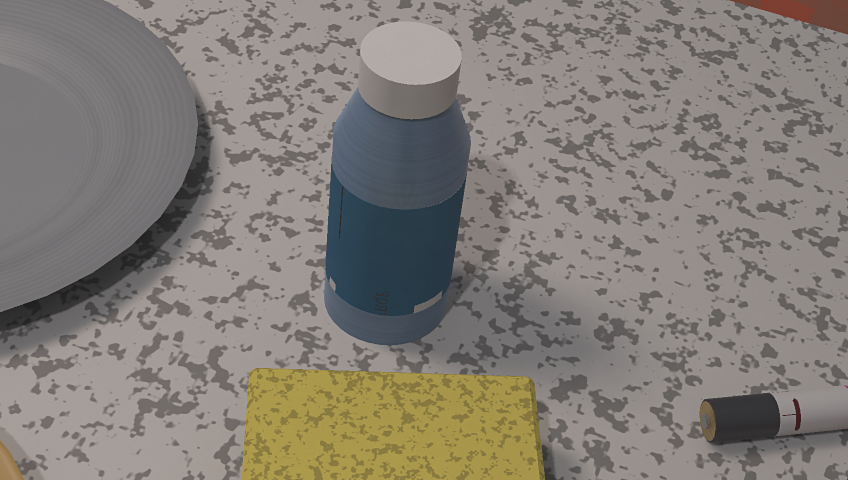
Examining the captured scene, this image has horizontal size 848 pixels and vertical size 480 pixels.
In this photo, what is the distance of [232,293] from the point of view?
0.49m

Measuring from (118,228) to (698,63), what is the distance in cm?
26.2

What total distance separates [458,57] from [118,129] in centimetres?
16.7

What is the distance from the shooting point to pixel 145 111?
0.53 m

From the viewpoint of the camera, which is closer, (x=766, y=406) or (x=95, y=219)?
(x=766, y=406)

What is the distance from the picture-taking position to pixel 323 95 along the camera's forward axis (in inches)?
22.30

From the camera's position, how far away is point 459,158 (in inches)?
16.99

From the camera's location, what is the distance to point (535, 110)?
1.876ft

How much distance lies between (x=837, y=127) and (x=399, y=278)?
0.743ft

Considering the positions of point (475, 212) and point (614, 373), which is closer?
point (614, 373)

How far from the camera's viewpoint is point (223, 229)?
0.51m

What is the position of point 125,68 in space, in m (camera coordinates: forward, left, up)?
(0.548, 0.116, 0.066)

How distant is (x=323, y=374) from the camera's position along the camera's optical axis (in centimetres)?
42.6

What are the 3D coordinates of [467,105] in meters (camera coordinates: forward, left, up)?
(0.570, -0.018, 0.054)

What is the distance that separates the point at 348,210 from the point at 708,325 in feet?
0.46

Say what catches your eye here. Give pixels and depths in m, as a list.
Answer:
- bottle (397,187): 0.426 m

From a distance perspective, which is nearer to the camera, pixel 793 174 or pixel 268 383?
pixel 268 383

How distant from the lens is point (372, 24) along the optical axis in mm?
602
